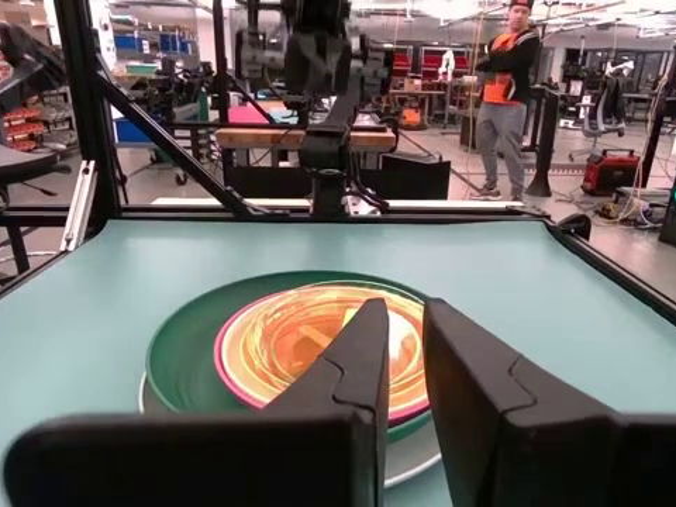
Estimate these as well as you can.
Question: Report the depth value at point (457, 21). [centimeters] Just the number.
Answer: 408.7

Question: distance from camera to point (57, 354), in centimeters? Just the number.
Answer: 41.5

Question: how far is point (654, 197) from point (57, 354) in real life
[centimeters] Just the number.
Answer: 358.4

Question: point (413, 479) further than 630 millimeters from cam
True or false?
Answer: False.

